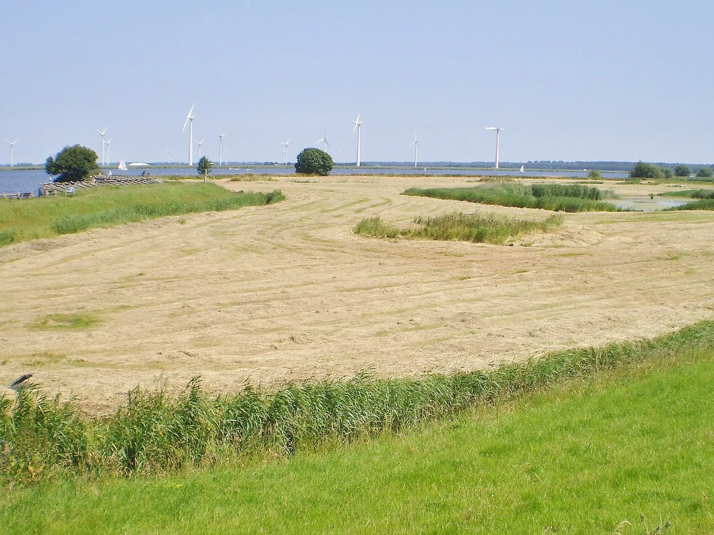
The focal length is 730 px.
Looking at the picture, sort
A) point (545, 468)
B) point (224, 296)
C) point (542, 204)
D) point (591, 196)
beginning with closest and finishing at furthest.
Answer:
point (545, 468) < point (224, 296) < point (542, 204) < point (591, 196)

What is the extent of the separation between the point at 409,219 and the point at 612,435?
35.8m

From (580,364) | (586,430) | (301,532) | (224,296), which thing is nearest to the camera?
(301,532)

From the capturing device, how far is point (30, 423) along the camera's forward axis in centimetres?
979

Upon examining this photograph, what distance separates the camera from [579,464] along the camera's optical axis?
343 inches

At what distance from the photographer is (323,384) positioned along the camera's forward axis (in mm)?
12342

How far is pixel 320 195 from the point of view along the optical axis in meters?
65.4

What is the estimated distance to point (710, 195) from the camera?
7145cm

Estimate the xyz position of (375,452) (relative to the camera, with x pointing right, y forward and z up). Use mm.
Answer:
(259, 10099, -2567)

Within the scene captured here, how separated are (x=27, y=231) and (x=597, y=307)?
2550 cm

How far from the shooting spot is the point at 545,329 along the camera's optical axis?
19350mm

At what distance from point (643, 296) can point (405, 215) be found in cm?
2524

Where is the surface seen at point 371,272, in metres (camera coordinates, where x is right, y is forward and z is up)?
(0.53, 27.65, -0.20)

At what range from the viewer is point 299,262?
29.7 m

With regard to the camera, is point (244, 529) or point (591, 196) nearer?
point (244, 529)

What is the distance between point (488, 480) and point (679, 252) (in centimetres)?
2948

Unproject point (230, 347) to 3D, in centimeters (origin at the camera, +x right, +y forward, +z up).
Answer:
(-297, 1731, -188)

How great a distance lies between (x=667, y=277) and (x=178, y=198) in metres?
34.0

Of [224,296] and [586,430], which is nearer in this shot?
[586,430]

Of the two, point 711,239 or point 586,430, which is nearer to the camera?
point 586,430

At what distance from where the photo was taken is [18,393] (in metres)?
10.6

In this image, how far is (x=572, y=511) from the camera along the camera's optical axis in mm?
7274

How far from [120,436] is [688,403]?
331 inches
